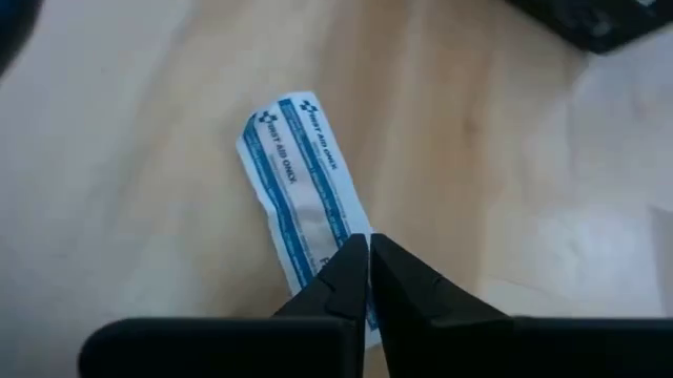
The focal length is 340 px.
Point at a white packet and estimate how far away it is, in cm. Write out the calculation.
Position in the image: (286, 143)
Edge pixels: (263, 205), (348, 172)
Span in pixels = sqrt((348 - 263)^2 + (205 - 172)^2) = 91 px
Actual span: about 3.1 cm
Depth = focal length * actual span / span in pixels = 340 * 3.1 / 91 = 11.6 cm
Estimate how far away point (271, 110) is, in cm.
11.9
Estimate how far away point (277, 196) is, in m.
0.11
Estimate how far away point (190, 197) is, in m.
0.11
